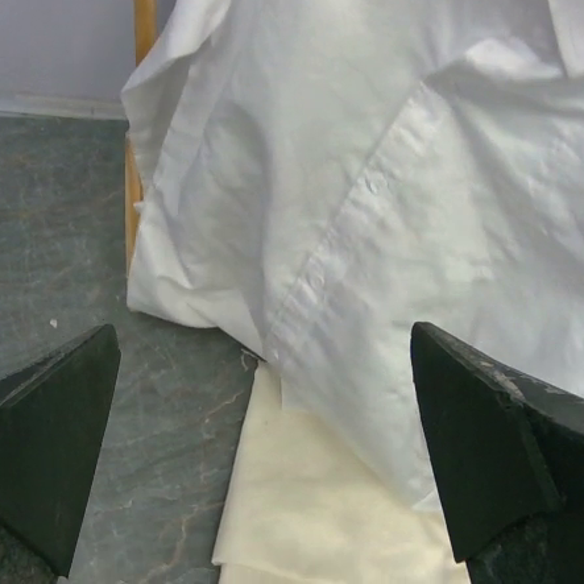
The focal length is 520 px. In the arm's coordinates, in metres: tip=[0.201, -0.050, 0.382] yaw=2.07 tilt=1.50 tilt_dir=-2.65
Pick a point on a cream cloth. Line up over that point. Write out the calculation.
Cream cloth: at (310, 517)
Spot straight below the gripper: (192, 535)
Error right in the picture ≈ 0.103 m
Error up in the picture ≈ 0.016 m
Picture right, in the arm's axes = (cos(yaw), sin(yaw)) = (cos(2.07), sin(2.07)) = (-0.479, 0.878)
Picture up, in the arm's axes = (-sin(yaw), cos(yaw)) = (-0.878, -0.479)
Move = error right × picture right + error up × picture up = 0.103 × (-0.479, 0.878) + 0.016 × (-0.878, -0.479) = (-0.063, 0.083) m
New position = tip + move = (0.201, -0.050) + (-0.063, 0.083) = (0.138, 0.033) m
Distance to move = √((-0.063)² + 0.083²) = 0.104 m
Lined up before the move (within 0.02 m)? 0.104 ≥ 0.02, so no
